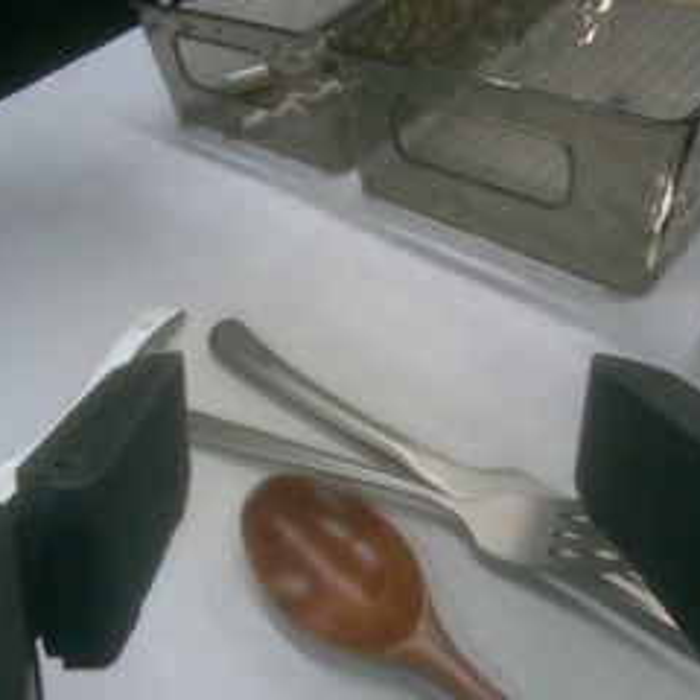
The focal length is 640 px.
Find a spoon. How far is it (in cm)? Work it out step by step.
Position in the image: (333, 561)
Edges: (327, 644), (413, 557)
Size in pixels = √((413 - 327)² + (644 - 557)²) = 122 px
Physical size ≈ 3.4 cm
Depth = focal length × physical size / size in pixels = 640 × 3.4 / 122 = 17.8 cm
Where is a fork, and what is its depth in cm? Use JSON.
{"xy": [529, 529], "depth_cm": 19.0}
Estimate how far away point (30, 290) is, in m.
0.327
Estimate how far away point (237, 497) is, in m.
0.224
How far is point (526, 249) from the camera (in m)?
0.269
